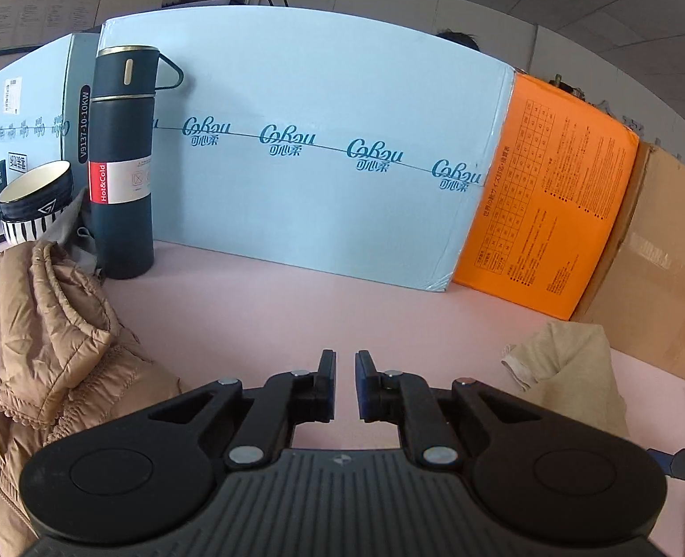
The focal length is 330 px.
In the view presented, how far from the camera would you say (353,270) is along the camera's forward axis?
37.7cm

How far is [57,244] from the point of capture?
200 mm

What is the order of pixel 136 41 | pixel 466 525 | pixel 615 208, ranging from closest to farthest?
pixel 466 525, pixel 136 41, pixel 615 208

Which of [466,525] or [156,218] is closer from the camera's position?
[466,525]

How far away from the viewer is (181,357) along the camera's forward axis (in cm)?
22.4

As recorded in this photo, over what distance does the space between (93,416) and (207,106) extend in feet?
0.96

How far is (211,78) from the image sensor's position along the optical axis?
10.63 inches

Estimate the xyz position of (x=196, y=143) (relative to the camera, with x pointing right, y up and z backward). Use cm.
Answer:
(-15.1, 14.0, -30.2)

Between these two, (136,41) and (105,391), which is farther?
(136,41)

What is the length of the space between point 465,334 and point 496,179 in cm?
19.0

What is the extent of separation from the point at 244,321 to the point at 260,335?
2.1cm

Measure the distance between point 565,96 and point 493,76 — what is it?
11.9cm

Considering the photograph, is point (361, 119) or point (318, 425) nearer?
point (318, 425)

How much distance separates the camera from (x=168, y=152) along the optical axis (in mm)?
305

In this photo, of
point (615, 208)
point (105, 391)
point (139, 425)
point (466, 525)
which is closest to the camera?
point (466, 525)

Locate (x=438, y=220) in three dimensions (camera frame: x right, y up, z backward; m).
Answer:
(0.103, 0.062, -0.345)

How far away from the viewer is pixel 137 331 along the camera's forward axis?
232 mm

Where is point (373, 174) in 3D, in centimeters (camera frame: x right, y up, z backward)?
(3.1, 10.3, -32.1)

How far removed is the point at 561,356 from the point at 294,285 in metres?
0.27

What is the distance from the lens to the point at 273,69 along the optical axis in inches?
10.60

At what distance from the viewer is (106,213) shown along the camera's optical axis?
0.811ft

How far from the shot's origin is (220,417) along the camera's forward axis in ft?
0.25

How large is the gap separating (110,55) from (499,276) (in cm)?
49.8
